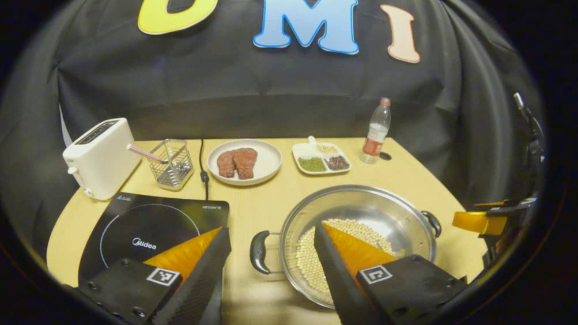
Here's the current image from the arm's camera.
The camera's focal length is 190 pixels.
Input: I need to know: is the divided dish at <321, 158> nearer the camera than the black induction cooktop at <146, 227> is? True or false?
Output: false
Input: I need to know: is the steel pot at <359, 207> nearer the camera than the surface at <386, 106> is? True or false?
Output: true
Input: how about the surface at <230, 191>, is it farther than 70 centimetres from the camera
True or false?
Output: false
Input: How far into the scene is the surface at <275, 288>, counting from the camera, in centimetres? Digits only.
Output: 24.4
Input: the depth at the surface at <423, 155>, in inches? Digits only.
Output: 33.4
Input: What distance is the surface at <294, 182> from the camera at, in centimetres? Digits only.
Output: 48.8
